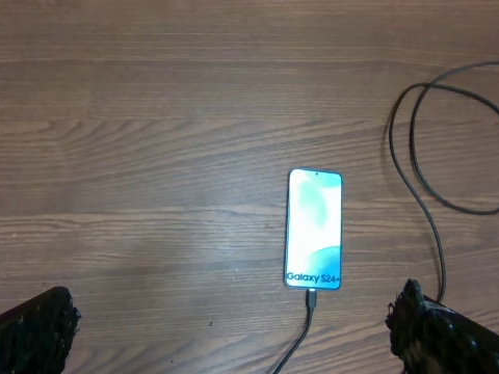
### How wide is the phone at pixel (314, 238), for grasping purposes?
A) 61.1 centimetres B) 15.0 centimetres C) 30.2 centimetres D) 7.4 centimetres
D) 7.4 centimetres

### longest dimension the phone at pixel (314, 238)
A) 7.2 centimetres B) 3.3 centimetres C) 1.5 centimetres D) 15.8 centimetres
D) 15.8 centimetres

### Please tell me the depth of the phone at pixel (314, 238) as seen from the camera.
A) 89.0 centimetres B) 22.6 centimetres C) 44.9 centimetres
C) 44.9 centimetres

